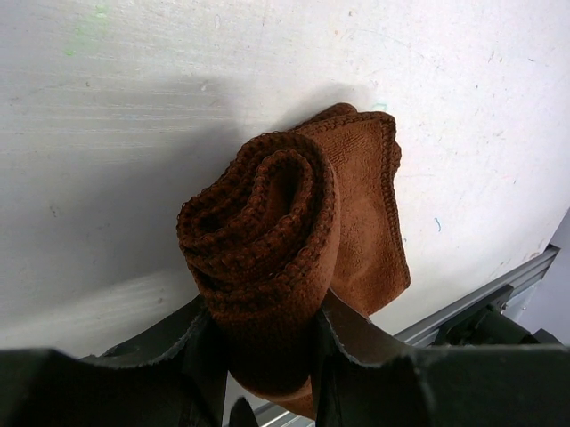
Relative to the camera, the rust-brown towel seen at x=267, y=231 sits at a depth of 10 centimeters.
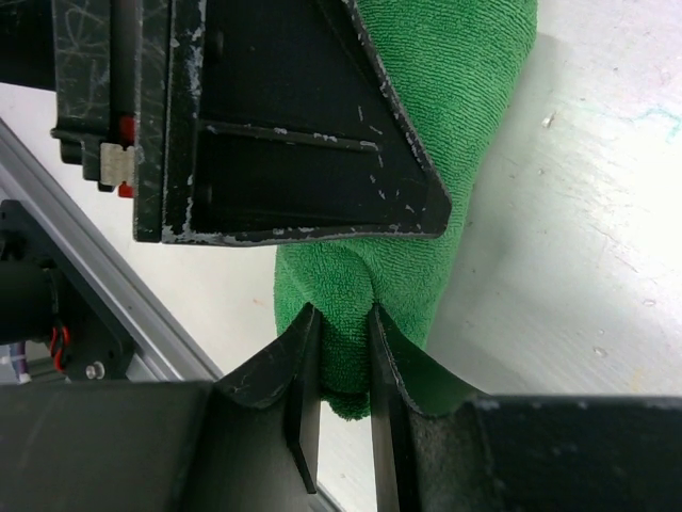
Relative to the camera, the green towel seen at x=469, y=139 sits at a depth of 14 centimeters.
